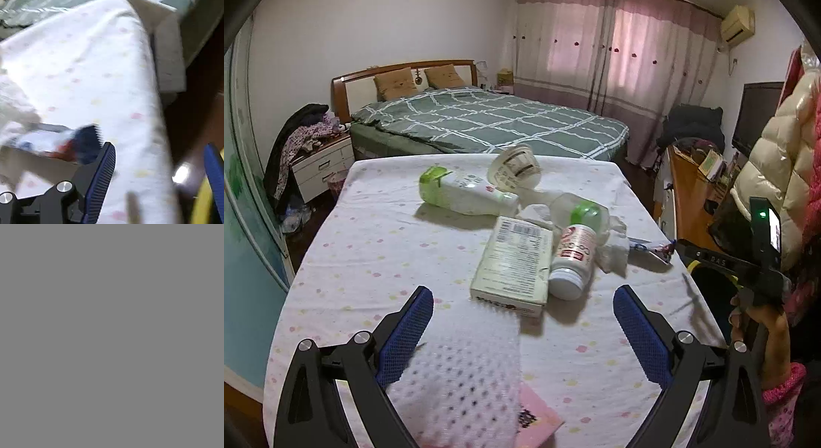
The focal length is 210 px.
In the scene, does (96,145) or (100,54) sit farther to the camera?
(100,54)

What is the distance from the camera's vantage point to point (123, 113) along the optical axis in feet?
0.622

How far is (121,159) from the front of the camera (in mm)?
162

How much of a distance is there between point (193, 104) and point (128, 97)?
102.4cm

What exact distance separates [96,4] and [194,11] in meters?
0.709

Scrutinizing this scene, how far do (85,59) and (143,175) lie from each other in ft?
0.574

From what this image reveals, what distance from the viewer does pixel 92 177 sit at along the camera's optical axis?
0.092 m

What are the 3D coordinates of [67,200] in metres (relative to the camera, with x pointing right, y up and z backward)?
(-0.020, -0.036, -0.078)

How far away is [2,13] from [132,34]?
1999mm

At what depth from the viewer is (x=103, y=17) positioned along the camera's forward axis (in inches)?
11.92

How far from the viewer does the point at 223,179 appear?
0.076 m

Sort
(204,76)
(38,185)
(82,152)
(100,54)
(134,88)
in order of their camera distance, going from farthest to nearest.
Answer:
(204,76), (100,54), (134,88), (38,185), (82,152)

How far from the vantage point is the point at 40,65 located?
30.3 centimetres

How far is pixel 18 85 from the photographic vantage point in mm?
286

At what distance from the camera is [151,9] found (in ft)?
1.147

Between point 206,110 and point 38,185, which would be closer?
point 38,185

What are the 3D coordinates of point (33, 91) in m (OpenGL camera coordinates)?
(-0.108, 0.026, -0.267)

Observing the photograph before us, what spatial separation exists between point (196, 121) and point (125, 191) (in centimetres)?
101.0

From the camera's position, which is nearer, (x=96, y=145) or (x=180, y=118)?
(x=96, y=145)

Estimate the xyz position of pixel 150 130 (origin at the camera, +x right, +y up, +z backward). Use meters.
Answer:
(0.032, -0.015, -0.171)

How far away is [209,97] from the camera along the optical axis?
1107mm

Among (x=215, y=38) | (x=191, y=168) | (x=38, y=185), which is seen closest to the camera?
(x=38, y=185)

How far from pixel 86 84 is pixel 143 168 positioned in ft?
0.403
